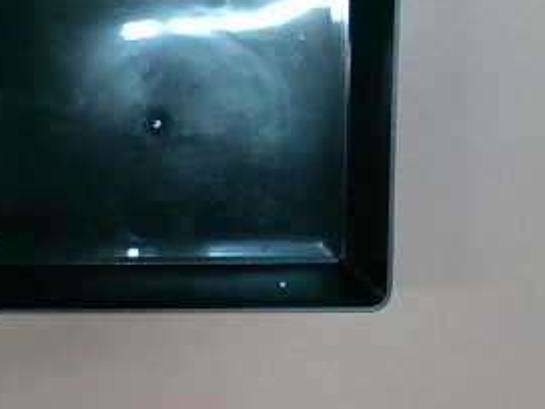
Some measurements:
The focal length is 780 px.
Q1. What's the 3D distance the point at column 523, row 203 to the point at column 21, row 121? Reply in plain English.
A1. About 40.4 centimeters apart.

Q2. If I'm looking through this camera, how far away is the point at column 21, row 121? Reply in plain English.
A2. It's about 58.9 centimeters away.

Q3. Range to the point at column 523, row 203? Reply in plain English.
A3. Close to 64.7 centimeters.

Q4. Give the depth of the point at column 133, row 225 relative to the camera. Reply in plain English.
A4. Maybe 61.1 centimeters.

Q5. depth from camera for the point at column 289, row 19
Reply in plain English.
A5. 60.3 centimeters from the camera.

Q6. The point at column 473, row 177 and the point at column 133, row 225: distance? Reply in plain English.
A6. approx 27.2 centimeters

Q7. What is the distance between the camera and the point at column 473, row 177? Reply in plain English.
A7. Looks like 63.9 centimeters.

